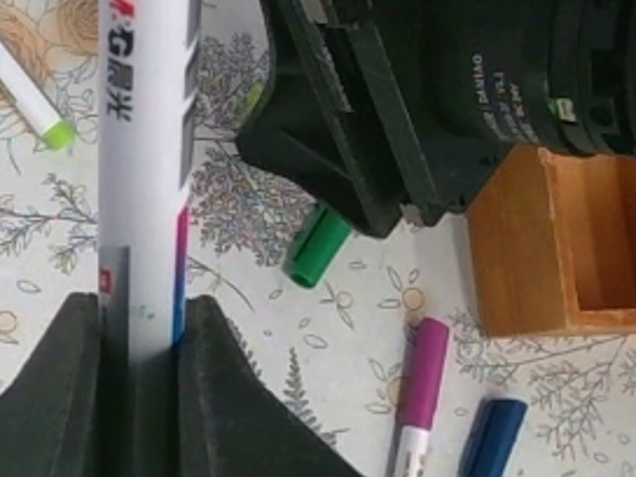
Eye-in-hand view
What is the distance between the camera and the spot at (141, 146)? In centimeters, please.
10.2
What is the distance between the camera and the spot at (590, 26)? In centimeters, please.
25.0
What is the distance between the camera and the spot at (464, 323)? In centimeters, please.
42.1
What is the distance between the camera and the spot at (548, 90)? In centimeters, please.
26.0
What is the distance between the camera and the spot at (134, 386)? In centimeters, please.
11.5
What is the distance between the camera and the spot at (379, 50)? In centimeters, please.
26.9
